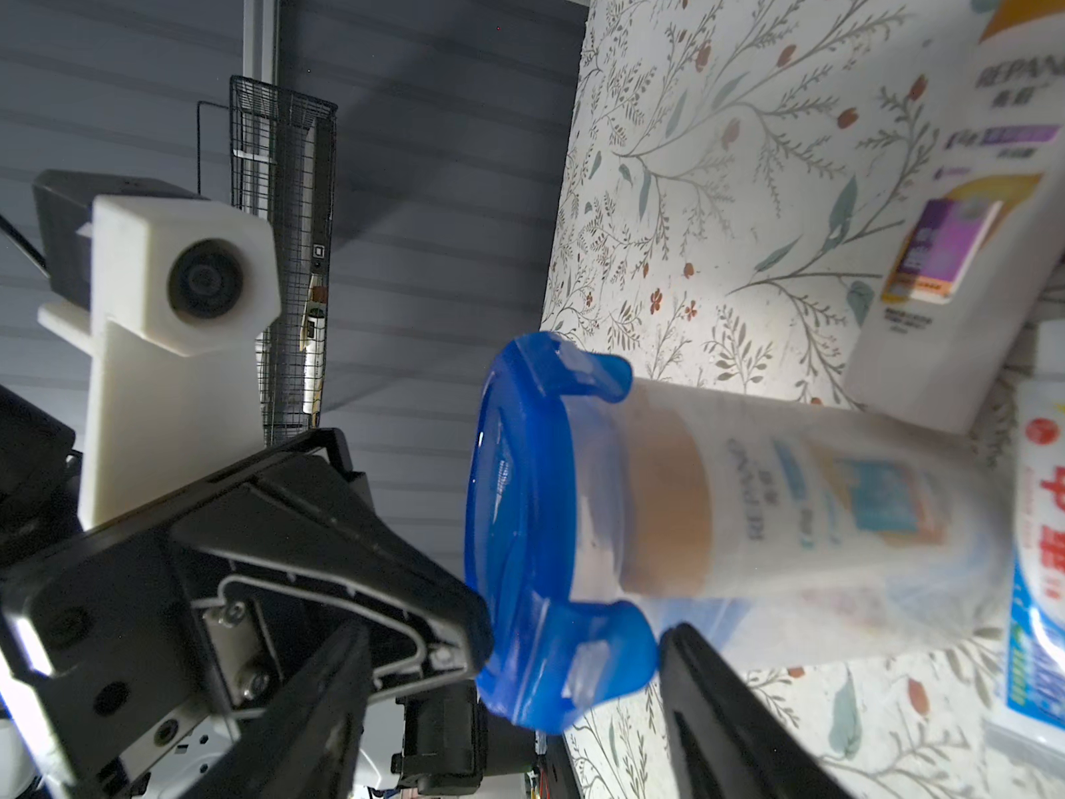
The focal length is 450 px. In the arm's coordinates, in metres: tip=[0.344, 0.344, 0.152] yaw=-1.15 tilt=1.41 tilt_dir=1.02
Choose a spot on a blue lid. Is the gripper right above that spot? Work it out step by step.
Blue lid: pixel (556, 634)
Where the gripper would land: (754, 650)
Error right in the picture ≈ 0.011 m, ignoring height (the point only appears left of the landing spot because of the viewpoint)
Error up in the picture ≈ 0.002 m
Picture right, in the arm's axes = (cos(yaw), sin(yaw)) = (cos(-1.15), sin(-1.15)) = (0.408, -0.913)
Picture up, in the arm's axes = (-sin(yaw), cos(yaw)) = (0.913, 0.408)
Move = error right · picture right + error up · picture up = 0.011 · (0.408, -0.913) + 0.002 · (0.913, 0.408) = (0.006, -0.009) m
New position = tip + move = (0.344, 0.344) + (0.006, -0.009) = (0.350, 0.335) m
Length of the move = √(0.006² + (-0.009)²) = 0.011 m
Lined up (within 0.02 m)? 0.011 < 0.02, so yes
